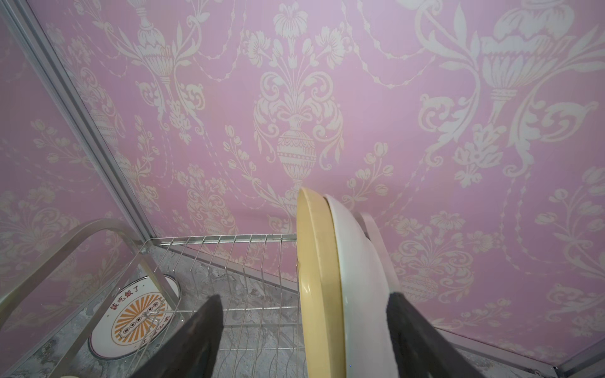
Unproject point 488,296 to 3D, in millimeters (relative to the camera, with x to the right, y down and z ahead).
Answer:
(376, 211, 428)

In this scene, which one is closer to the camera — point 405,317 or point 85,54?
point 405,317

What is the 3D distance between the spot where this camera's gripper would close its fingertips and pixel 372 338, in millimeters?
49

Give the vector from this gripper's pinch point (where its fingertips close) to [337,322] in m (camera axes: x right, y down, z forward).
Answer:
(0.018, 0.017, 0.017)

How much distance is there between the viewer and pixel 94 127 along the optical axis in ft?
1.88

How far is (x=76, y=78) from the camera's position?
1.669 feet

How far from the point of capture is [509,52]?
9.47 inches

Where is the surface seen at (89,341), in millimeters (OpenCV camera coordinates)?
(-496, 339, 493)

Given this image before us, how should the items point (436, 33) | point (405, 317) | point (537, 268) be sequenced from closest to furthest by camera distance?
point (405, 317) → point (436, 33) → point (537, 268)

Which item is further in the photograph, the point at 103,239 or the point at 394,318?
the point at 103,239

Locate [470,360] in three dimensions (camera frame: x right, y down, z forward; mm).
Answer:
(367, 359, 464)

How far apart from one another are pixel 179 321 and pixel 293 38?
651 millimetres

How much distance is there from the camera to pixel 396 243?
43.7 cm

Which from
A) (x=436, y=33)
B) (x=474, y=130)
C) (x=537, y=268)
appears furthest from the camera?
(x=537, y=268)

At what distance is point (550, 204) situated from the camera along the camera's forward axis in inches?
12.01

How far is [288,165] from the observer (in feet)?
1.41

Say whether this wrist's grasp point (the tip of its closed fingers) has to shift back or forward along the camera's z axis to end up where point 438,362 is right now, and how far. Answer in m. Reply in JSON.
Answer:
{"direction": "back", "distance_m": 0.034}

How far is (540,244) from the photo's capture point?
33.9 cm

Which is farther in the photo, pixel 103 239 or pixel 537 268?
pixel 103 239

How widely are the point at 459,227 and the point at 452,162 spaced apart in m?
0.12

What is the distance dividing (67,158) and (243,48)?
0.58 m

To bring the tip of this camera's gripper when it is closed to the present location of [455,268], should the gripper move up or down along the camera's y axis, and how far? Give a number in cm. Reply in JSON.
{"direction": "down", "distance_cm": 10.3}

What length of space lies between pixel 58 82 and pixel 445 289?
988mm

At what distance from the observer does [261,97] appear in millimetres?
375

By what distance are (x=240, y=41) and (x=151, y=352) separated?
25.51 inches

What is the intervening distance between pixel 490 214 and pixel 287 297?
0.49 metres

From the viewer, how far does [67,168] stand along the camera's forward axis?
55.9 cm
